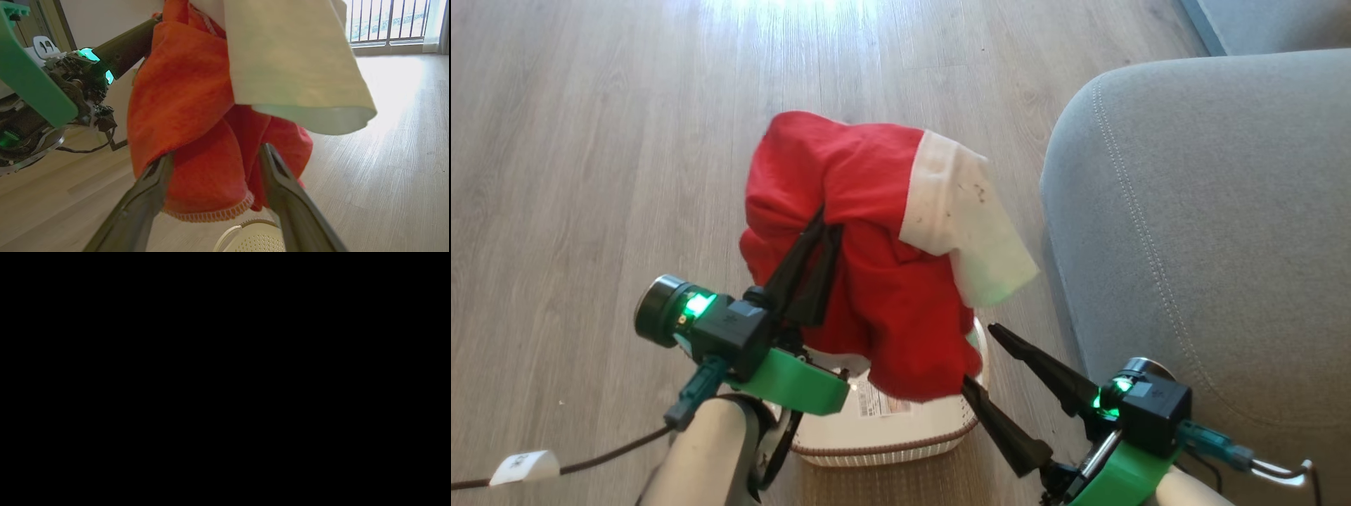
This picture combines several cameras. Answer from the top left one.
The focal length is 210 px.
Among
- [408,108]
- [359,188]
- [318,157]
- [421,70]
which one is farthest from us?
[421,70]

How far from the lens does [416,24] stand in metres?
2.58

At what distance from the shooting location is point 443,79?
1.68 meters

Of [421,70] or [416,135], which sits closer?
[416,135]

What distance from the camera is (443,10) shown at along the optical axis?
230.0cm

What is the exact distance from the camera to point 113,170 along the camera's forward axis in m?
1.27

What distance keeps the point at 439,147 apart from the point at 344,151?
1.284 feet

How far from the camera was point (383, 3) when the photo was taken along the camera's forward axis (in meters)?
2.67

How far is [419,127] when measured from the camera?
43.63 inches

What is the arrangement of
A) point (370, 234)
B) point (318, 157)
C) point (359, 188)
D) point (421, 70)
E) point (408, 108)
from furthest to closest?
1. point (421, 70)
2. point (408, 108)
3. point (318, 157)
4. point (359, 188)
5. point (370, 234)

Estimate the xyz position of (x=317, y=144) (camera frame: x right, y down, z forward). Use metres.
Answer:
(0.467, 0.096, 1.095)

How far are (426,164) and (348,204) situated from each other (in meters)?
0.42

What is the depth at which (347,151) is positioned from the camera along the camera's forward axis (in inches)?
39.92

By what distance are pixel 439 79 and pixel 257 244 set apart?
2.09 m

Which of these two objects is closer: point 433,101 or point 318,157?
point 318,157

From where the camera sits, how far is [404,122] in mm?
1178

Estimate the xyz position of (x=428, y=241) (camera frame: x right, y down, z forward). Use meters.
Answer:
(0.562, 0.318, 0.593)

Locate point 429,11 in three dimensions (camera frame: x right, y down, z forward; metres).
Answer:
(2.426, -1.349, 2.432)

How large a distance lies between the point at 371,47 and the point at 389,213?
9.658 feet

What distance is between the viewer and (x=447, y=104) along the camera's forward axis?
1296 mm

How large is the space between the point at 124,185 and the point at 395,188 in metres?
1.19

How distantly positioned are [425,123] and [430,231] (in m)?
0.77

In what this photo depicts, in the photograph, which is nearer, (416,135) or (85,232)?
(85,232)
